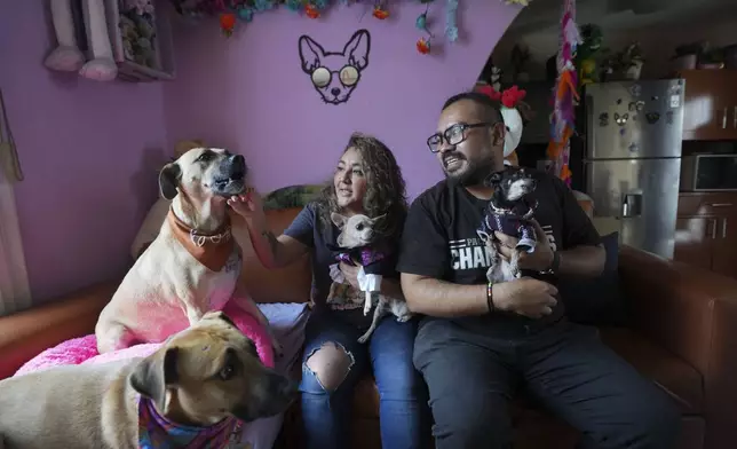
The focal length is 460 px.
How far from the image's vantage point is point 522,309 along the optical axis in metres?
1.41

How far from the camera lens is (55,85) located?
75.3 inches

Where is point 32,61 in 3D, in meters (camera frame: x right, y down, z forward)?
(-1.32, -0.64, 1.80)

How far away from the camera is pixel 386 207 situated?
173 centimetres

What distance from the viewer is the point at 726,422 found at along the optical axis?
1527 mm

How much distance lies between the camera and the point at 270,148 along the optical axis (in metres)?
2.84

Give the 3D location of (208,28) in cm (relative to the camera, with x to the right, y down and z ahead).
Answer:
(-96, -118, 274)

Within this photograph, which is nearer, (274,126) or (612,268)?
(612,268)

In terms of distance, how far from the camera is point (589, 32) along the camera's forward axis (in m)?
4.01

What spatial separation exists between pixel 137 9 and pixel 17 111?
86cm

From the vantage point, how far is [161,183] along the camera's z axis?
4.75 ft

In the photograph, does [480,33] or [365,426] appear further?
[480,33]

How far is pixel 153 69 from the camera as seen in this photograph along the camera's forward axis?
242cm

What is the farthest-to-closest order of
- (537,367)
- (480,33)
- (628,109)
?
(628,109)
(480,33)
(537,367)

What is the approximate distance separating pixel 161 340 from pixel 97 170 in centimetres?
105

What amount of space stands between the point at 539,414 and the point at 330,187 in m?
1.12

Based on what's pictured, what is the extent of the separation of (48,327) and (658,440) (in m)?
1.93

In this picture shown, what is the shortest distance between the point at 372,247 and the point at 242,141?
5.28 ft

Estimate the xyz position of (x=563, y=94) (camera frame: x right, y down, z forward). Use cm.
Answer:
(129, -86, 301)

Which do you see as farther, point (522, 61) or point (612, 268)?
point (522, 61)

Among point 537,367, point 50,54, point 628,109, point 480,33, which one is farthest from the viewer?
point 628,109

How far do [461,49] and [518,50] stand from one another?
94.2 inches

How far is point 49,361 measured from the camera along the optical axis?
139 cm
